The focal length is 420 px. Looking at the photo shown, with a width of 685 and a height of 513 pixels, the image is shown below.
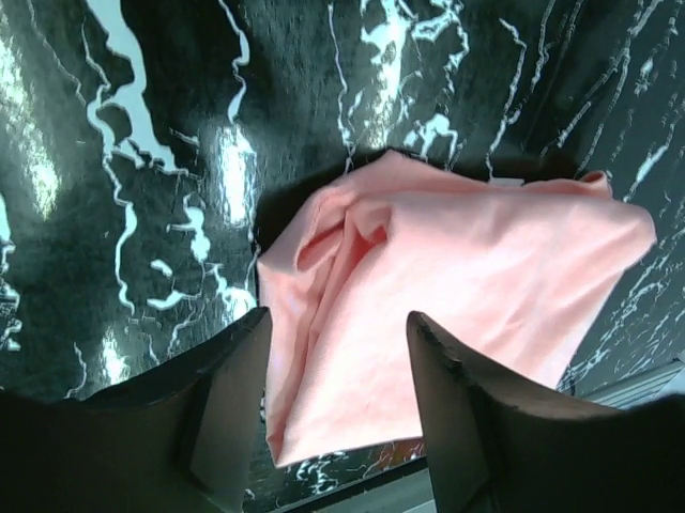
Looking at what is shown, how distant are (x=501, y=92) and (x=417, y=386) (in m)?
0.15

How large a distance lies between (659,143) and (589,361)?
31.2 cm

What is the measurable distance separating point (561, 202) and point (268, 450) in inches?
10.95

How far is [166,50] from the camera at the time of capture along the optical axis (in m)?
0.14

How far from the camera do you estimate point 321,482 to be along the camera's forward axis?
416mm

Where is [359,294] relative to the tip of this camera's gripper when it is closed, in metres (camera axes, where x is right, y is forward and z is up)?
(0.009, 0.057, 0.003)

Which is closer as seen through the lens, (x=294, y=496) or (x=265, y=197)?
(x=265, y=197)

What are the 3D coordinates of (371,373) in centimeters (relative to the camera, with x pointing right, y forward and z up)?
(1.7, 25.3, -6.9)

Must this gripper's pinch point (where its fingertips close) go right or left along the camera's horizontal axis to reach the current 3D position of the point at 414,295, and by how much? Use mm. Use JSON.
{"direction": "right", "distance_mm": 39}

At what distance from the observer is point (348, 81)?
16.7cm

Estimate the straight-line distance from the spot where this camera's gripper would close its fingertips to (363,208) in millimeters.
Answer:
54

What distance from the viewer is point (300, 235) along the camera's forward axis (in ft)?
0.61

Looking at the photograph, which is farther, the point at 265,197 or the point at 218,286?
the point at 218,286

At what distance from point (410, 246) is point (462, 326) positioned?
9.2cm

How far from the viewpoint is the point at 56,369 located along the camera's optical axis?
201 mm

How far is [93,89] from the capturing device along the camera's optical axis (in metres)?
0.14

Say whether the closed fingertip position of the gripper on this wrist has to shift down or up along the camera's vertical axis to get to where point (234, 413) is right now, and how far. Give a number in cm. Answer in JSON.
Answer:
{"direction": "down", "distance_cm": 1.8}

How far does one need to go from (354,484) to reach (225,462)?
0.42m

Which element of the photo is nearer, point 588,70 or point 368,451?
point 588,70

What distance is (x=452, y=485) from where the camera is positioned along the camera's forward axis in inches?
3.55

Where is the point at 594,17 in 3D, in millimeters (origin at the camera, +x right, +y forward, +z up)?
(117, 193, 114)

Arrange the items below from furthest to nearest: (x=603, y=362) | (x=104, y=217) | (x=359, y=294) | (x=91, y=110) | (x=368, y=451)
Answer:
(x=603, y=362) → (x=368, y=451) → (x=359, y=294) → (x=104, y=217) → (x=91, y=110)

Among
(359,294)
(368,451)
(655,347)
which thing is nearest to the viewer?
(359,294)

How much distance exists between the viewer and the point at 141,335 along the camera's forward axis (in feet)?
0.68

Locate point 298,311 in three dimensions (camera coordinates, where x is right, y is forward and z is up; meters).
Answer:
(-0.024, 0.216, -0.026)

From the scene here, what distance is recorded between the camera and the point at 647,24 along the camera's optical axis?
0.21 meters

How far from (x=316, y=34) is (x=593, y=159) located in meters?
0.20
